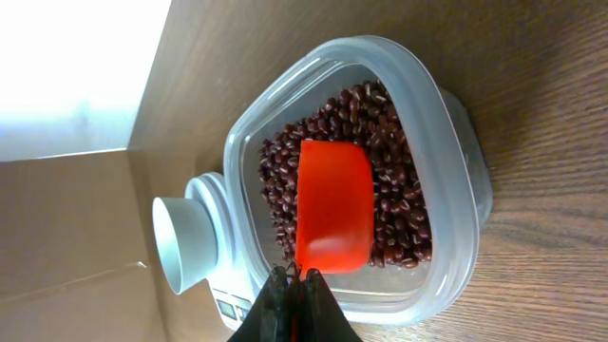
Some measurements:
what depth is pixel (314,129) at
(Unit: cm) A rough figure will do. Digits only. 17
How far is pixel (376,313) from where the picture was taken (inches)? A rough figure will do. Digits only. 5
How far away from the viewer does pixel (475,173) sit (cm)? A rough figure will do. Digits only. 15
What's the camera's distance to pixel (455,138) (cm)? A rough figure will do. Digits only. 10
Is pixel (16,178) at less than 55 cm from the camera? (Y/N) N.
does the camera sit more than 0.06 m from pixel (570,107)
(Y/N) Y.
